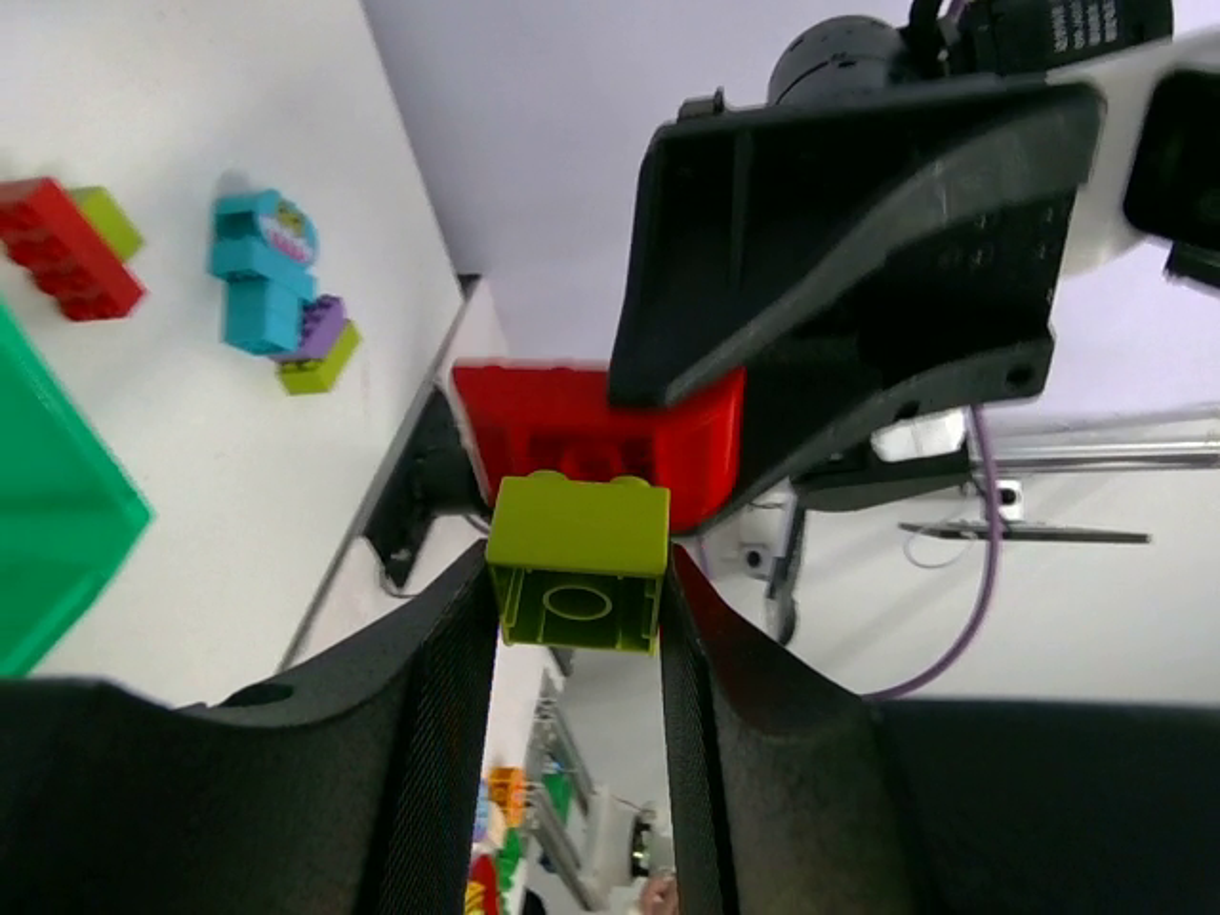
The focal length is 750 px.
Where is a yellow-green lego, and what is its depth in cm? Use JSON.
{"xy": [578, 551], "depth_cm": 12.9}
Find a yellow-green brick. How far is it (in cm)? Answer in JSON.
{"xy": [311, 376], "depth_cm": 50.5}
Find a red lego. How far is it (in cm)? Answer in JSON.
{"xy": [48, 237], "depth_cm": 31.9}
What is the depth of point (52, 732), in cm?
3.3
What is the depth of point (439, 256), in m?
0.770
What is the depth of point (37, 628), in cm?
29.1
